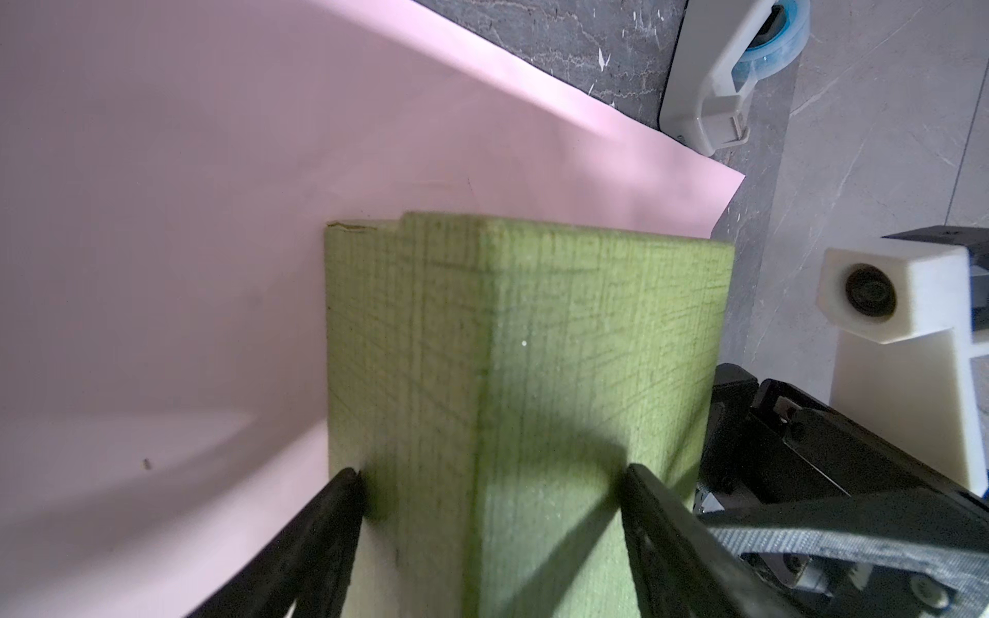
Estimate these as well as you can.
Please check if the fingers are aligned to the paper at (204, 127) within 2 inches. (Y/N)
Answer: N
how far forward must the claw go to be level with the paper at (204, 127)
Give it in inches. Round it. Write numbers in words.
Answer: one inch
